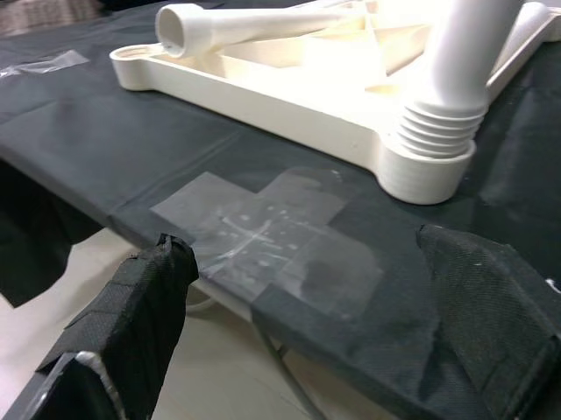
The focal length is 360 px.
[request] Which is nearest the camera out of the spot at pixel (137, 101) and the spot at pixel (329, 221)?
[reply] spot at pixel (329, 221)
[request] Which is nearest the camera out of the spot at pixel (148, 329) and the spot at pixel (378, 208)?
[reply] spot at pixel (148, 329)
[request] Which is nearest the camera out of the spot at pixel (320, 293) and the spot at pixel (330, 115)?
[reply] spot at pixel (320, 293)
